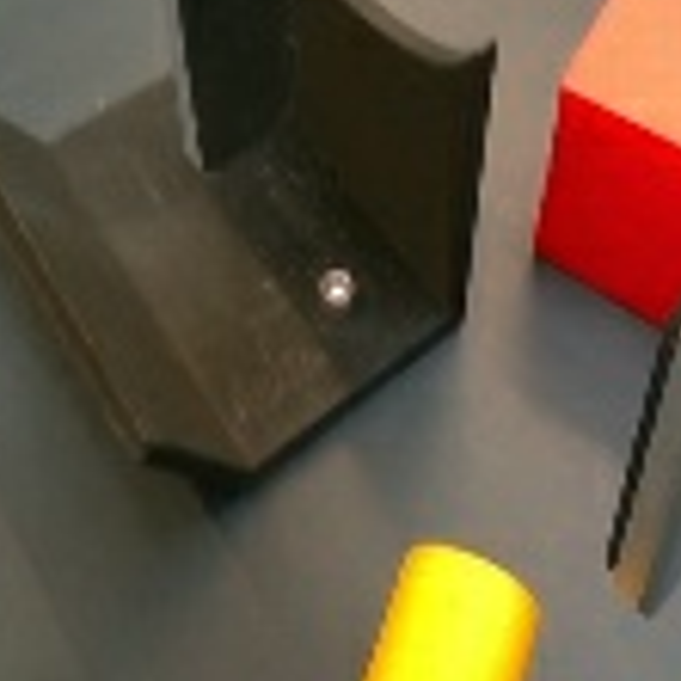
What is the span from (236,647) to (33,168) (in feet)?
0.42

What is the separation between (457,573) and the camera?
0.22m

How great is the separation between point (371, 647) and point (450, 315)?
0.269 ft

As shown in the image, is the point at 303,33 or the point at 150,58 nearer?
the point at 303,33

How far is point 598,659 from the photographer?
23.4 cm

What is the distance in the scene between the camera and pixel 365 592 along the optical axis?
0.24m

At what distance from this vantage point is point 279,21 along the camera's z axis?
0.586ft

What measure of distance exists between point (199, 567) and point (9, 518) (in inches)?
2.08

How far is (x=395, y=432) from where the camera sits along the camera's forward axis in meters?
0.27

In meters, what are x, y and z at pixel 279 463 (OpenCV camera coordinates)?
(-0.016, 0.026, 0.261)

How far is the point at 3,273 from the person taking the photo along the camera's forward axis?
0.30 metres

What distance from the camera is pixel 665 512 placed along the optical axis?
0.391ft

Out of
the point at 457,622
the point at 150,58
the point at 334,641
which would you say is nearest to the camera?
the point at 457,622

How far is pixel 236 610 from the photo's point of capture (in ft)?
0.79

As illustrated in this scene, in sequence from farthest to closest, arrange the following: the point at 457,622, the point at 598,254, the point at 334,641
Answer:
the point at 598,254 → the point at 334,641 → the point at 457,622

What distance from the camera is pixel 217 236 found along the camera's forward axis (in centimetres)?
29.8

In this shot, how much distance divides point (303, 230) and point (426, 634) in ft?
0.39

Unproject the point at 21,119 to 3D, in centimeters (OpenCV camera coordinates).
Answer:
(-10.7, -5.5, 33.4)

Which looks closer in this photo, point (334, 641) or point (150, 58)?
point (334, 641)

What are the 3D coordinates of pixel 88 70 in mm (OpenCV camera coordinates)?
(-87, -69, 347)

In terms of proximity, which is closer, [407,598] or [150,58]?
[407,598]

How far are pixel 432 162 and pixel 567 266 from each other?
0.200 ft

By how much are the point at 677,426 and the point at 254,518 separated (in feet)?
0.52
